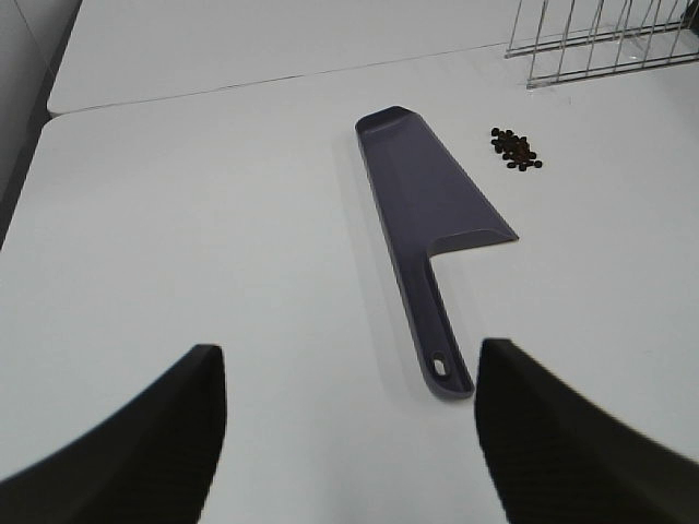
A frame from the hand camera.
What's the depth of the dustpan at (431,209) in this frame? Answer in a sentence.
Looking through the camera, the dustpan at (431,209) is about 49.6 cm away.
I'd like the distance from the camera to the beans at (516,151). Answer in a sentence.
The beans at (516,151) sits 54.7 cm from the camera.
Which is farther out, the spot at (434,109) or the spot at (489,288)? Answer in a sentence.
Depth comparison of the spot at (434,109) and the spot at (489,288): the farther is the spot at (434,109).
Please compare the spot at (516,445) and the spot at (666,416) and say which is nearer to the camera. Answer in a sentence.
When the spot at (516,445) and the spot at (666,416) are compared by distance to the camera, the closer is the spot at (516,445).
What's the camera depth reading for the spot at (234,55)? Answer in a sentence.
The spot at (234,55) sits 71.8 cm from the camera.
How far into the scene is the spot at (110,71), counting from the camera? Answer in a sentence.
From the lens, the spot at (110,71) is about 71.1 cm away.
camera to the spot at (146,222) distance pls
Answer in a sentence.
The spot at (146,222) has a depth from the camera of 51.7 cm.
